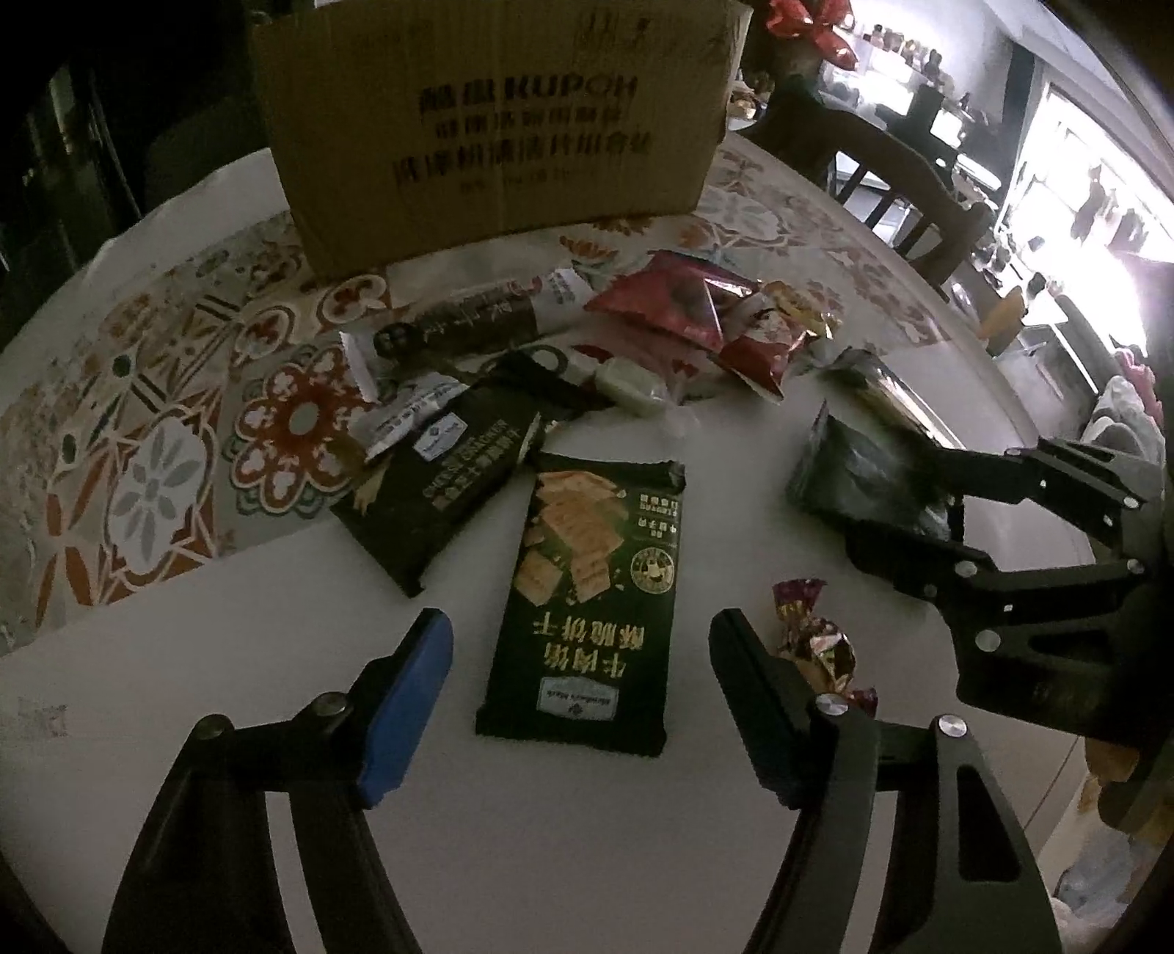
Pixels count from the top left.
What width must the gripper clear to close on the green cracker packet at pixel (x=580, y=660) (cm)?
~4.6 cm
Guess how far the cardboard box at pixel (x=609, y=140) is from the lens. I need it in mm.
~174 mm
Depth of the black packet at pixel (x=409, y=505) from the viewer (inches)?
~5.1 in
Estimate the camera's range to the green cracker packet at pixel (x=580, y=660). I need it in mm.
~114 mm
